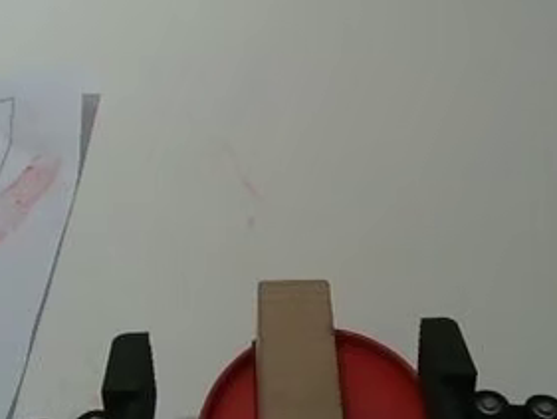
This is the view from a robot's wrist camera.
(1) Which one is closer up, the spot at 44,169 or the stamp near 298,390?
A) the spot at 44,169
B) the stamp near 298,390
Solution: B) the stamp near 298,390
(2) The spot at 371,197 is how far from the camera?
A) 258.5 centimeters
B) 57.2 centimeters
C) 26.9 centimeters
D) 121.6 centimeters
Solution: C) 26.9 centimeters
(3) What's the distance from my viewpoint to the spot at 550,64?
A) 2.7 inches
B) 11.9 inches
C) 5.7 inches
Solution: B) 11.9 inches
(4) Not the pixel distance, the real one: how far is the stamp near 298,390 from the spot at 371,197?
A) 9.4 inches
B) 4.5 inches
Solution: B) 4.5 inches
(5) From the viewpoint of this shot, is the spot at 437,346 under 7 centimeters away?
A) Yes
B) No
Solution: B) No
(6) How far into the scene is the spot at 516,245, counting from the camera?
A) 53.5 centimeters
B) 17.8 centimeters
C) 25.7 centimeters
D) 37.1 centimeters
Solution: C) 25.7 centimeters
